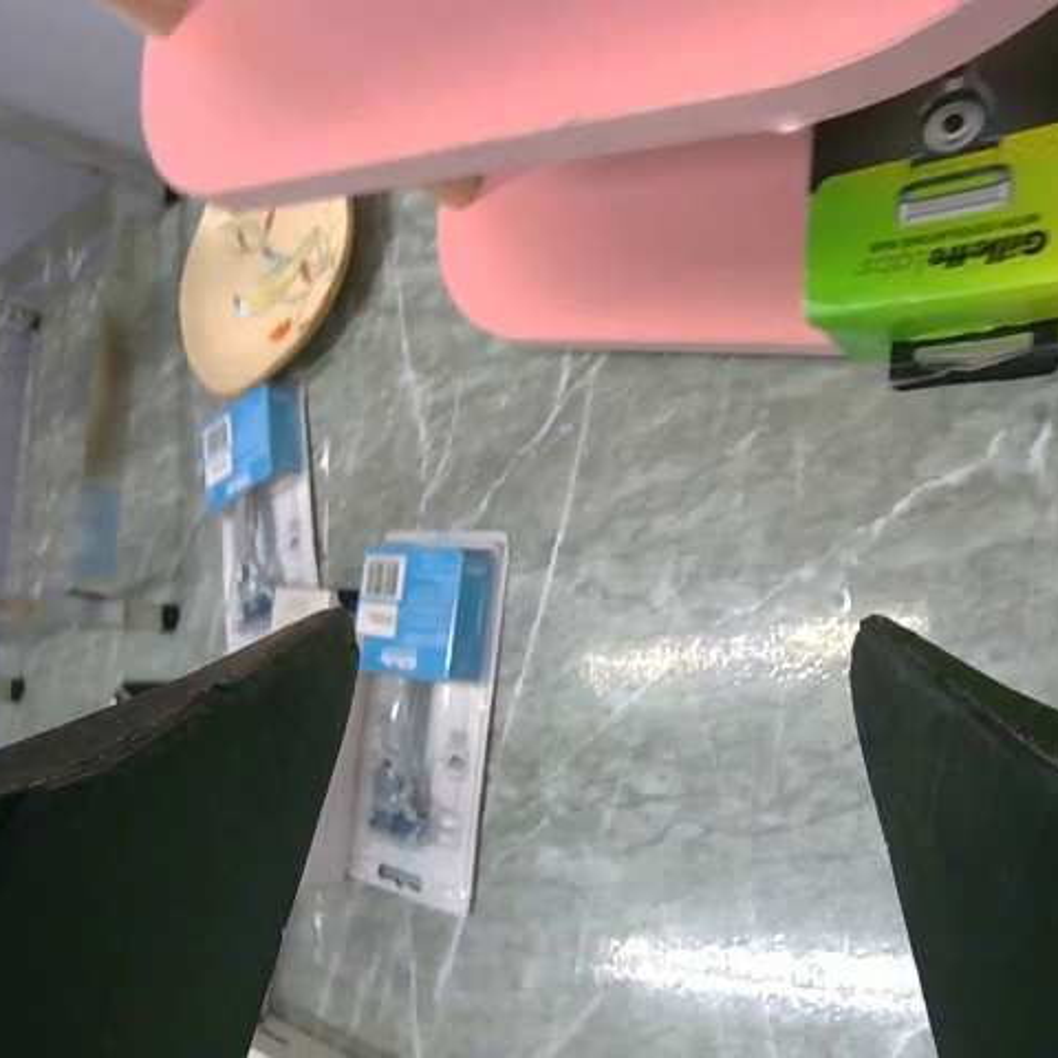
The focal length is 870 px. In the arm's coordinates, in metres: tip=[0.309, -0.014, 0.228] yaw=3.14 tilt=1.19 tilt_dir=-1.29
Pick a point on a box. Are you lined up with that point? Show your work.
Box: pixel (979, 214)
Spot straight below the gripper: (958, 681)
Error right in the picture ≈ 0.042 m
Error up in the picture ≈ 0.135 m
Picture right, in the arm's axes = (cos(yaw), sin(yaw)) = (cos(3.14), sin(3.14)) = (-1.000, 0.002)
Picture up, in the arm's axes = (-sin(yaw), cos(yaw)) = (-0.002, -1.000)
Move = error right * picture right + error up * picture up = 0.042 * (-1.000, 0.002) + 0.135 * (-0.002, -1.000) = (-0.042, -0.135) m
New position = tip + move = (0.309, -0.014) + (-0.042, -0.135) = (0.267, -0.149) m
Distance to move = sqrt((-0.042)^2 + (-0.135)^2) = 0.141 m
Lined up (within 0.02 m)? 0.141 >= 0.02, so no
